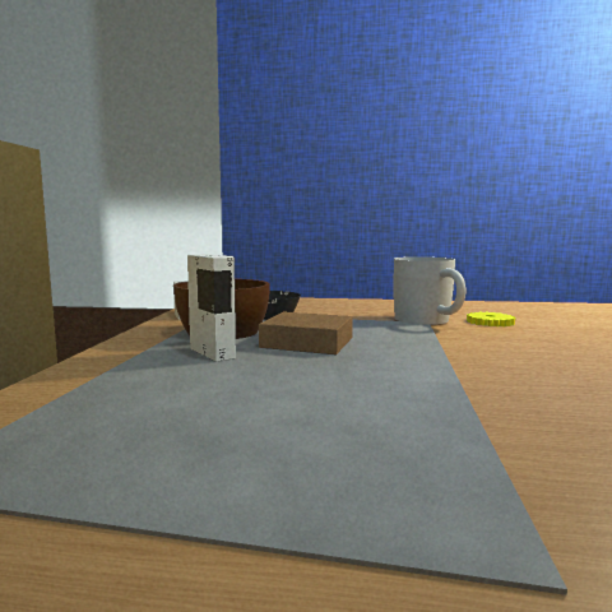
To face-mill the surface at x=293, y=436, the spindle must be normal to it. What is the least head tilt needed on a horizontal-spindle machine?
~90°

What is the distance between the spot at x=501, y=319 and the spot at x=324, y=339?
~10 inches

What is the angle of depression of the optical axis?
~10°

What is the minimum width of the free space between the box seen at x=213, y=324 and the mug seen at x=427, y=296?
~10 inches

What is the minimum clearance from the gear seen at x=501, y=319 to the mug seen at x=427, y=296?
~1 inch

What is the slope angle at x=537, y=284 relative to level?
~90°

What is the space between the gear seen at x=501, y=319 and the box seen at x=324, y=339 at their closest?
~7 inches

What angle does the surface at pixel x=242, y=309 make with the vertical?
~10°

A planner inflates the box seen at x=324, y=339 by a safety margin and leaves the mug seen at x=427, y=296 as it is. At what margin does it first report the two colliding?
~4 inches

